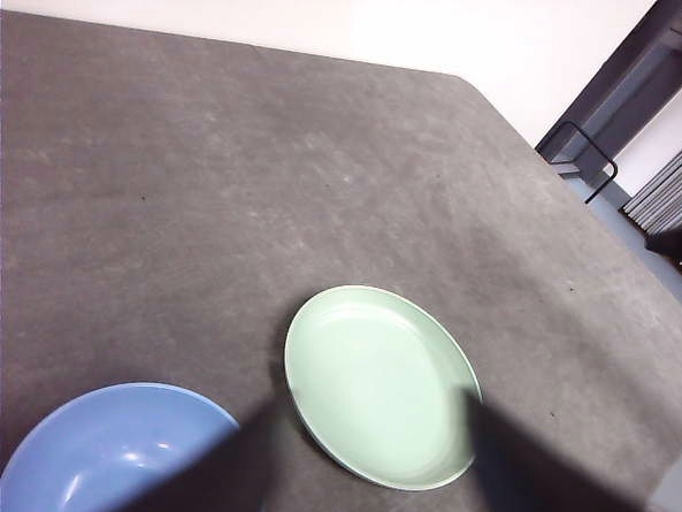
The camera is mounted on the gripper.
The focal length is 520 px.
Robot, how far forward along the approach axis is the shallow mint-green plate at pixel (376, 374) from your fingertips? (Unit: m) 0.316 meters
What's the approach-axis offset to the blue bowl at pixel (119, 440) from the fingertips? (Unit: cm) 16.7 centimeters
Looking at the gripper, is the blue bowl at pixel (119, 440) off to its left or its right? Left
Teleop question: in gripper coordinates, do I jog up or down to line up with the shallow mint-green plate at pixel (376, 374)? Down
